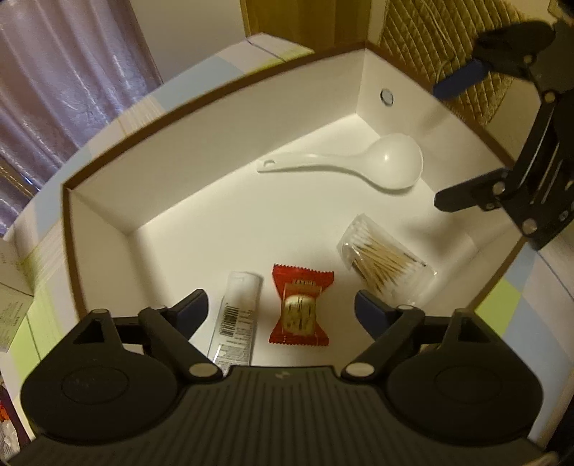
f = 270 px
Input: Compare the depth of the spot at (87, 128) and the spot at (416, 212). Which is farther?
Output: The spot at (87, 128).
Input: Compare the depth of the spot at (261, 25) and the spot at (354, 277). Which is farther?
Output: The spot at (261, 25).
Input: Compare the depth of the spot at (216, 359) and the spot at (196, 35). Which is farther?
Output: The spot at (196, 35).
